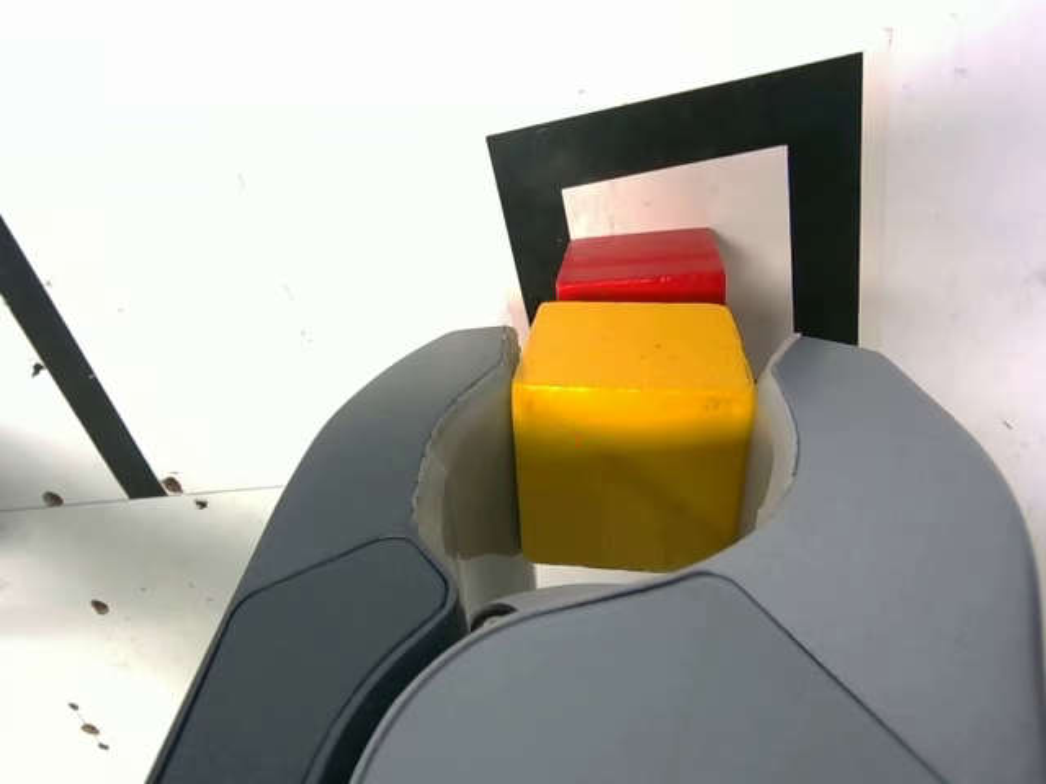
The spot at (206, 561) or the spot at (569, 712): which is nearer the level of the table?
The spot at (206, 561) is lower.
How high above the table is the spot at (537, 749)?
Its height is 157 mm.
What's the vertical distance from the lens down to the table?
It's 187 mm up.
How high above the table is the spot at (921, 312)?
Its height is 0 mm.
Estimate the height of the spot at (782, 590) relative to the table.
It's 140 mm up.
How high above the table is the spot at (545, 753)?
It's 157 mm up.
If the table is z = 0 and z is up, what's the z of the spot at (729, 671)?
It's 149 mm up.
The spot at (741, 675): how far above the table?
It's 149 mm up.
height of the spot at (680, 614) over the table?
Its height is 144 mm.
